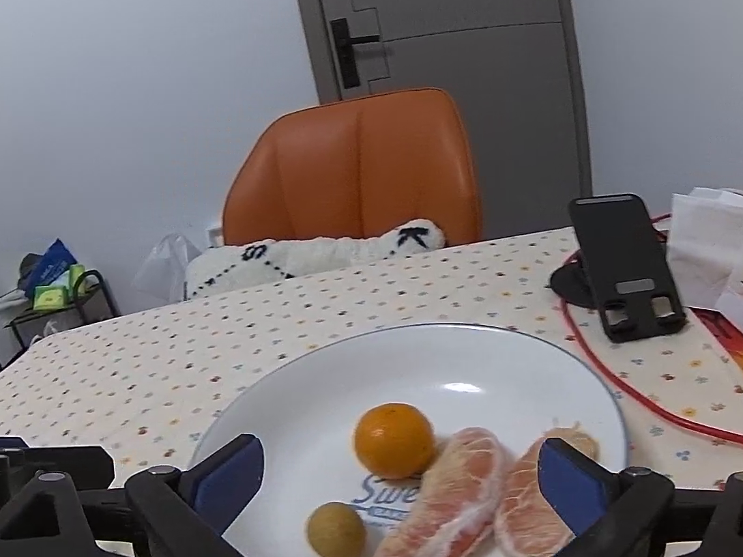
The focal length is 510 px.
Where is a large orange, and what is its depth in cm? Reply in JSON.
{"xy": [392, 435], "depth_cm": 23.4}
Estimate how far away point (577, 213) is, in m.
0.359
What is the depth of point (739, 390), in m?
0.246
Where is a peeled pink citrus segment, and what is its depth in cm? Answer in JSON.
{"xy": [449, 519], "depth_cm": 19.8}
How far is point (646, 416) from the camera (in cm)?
25.3
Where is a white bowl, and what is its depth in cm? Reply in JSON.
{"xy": [510, 383], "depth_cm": 27.3}
